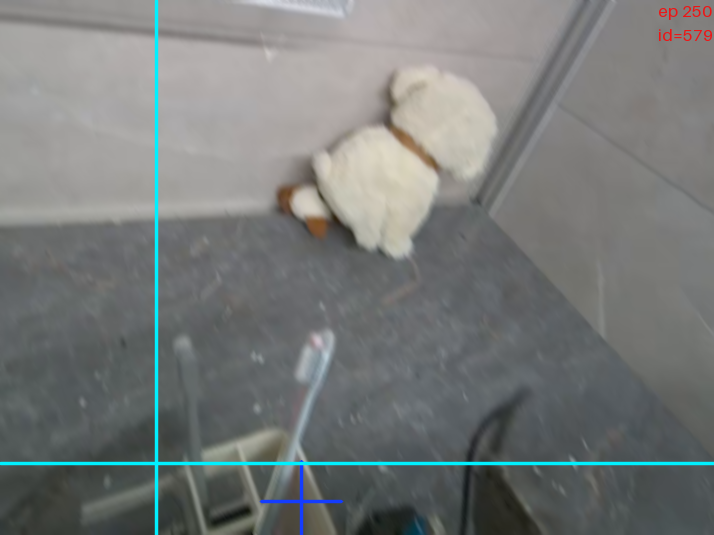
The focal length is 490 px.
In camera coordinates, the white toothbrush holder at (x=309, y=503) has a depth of 0.322 meters.
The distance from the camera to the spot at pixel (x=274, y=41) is 0.545 meters.
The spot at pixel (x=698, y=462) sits 0.620 meters from the camera.
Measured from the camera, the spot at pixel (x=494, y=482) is 0.096 meters away.
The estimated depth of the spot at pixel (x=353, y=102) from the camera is 0.658 meters.
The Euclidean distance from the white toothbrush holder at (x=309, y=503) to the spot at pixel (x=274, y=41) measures 0.449 meters.
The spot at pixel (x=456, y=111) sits 0.620 meters from the camera.
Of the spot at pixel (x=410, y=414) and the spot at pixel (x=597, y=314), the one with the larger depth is the spot at pixel (x=597, y=314).
